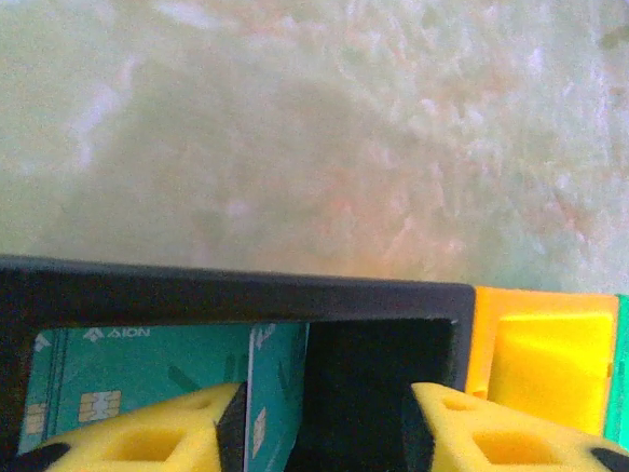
Operator: Work out how far the point at (482, 272) is from the camera's viewpoint.
Robot: 26.5cm.
Operator: Could you estimate how far the point at (475, 324) is from the camera?
Robot: 12.7cm.
Operator: What depth does the camera see the point at (108, 25) at?
Robot: 13.5cm.
